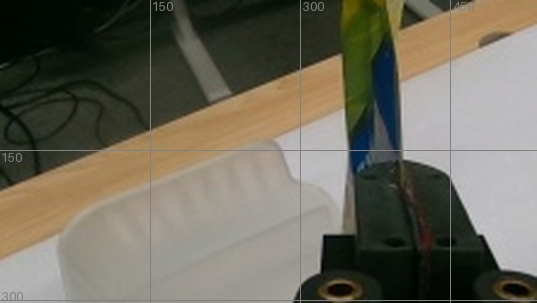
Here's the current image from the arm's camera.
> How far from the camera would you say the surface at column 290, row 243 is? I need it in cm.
30.0 centimetres
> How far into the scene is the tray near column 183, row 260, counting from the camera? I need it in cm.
31.7 centimetres
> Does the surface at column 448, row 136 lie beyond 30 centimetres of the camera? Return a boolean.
true
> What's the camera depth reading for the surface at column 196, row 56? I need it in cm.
162.9 centimetres
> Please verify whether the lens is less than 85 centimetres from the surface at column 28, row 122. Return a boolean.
false
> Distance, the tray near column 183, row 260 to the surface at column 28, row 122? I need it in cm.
143.4 centimetres
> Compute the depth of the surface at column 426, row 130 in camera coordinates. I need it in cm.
41.5 centimetres
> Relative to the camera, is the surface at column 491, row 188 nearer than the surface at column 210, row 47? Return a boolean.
true
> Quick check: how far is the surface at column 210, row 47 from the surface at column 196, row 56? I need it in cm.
11.7 centimetres
